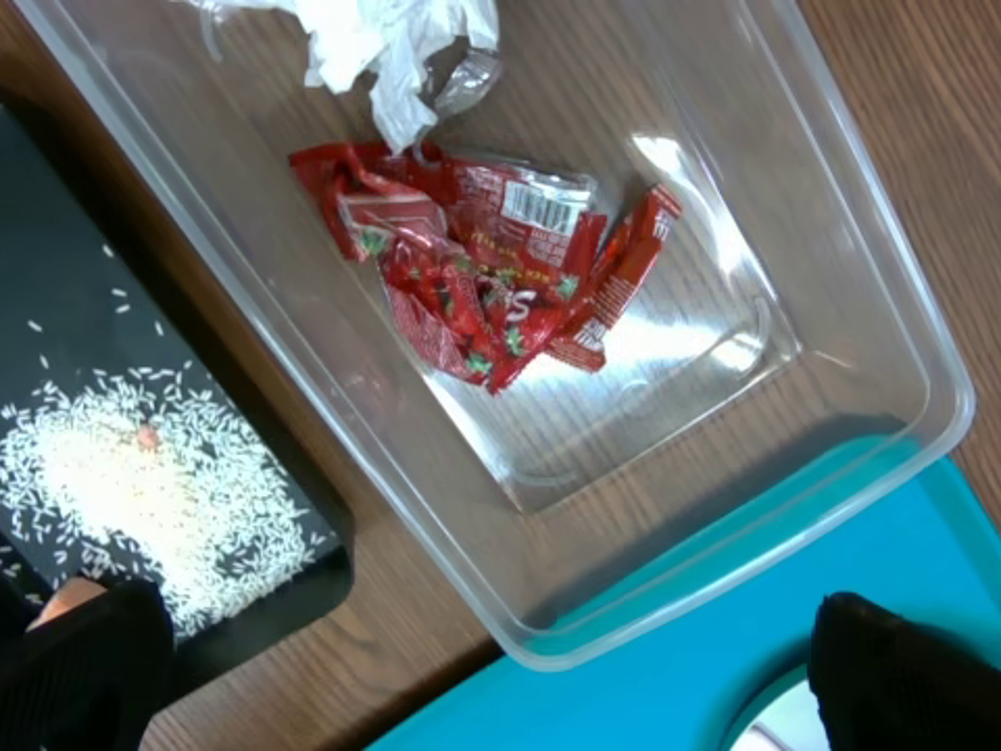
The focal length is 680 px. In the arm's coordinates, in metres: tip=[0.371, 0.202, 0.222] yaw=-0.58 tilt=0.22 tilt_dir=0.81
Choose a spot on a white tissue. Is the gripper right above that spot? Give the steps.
White tissue: pixel (372, 34)
Where the gripper would land: (470, 343)
Error right in the picture ≈ -0.035 m
Error up in the picture ≈ 0.116 m
Picture right, in the arm's axes = (cos(yaw), sin(yaw)) = (cos(-0.58), sin(-0.58)) = (0.836, -0.548)
Picture up, in the arm's axes = (-sin(yaw), cos(yaw)) = (0.548, 0.836)
Move = error right * picture right + error up * picture up = -0.035 * (0.836, -0.548) + 0.116 * (0.548, 0.836) = (0.034, 0.116) m
Target = tip + move = (0.371, 0.202) + (0.034, 0.116) = (0.405, 0.318) m
Distance to move = sqrt(0.034^2 + 0.116^2) = 0.121 m
Lined up (within 0.02 m)? 0.121 >= 0.02, so no
